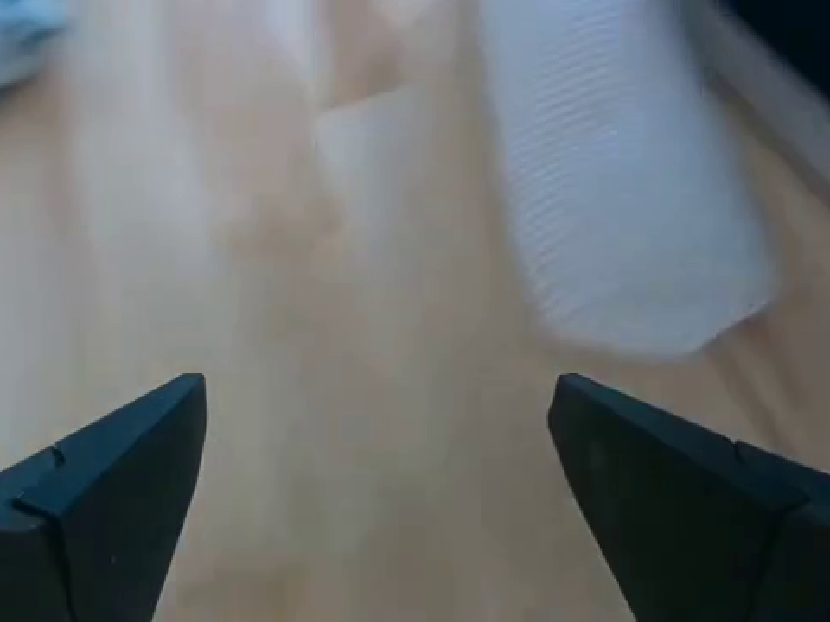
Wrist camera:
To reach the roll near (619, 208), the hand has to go right.
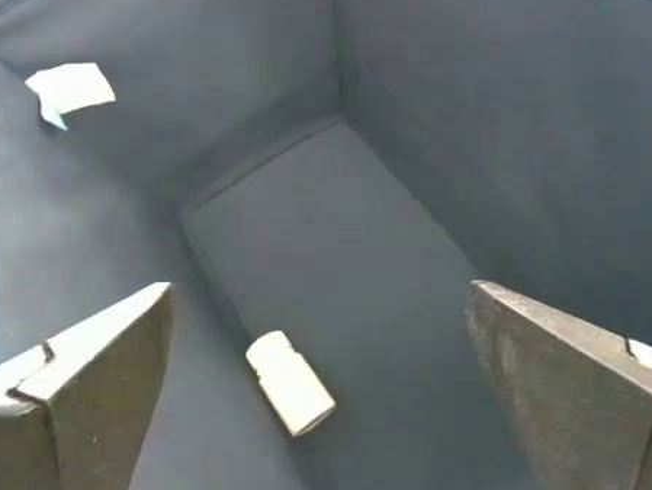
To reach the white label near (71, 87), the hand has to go left.
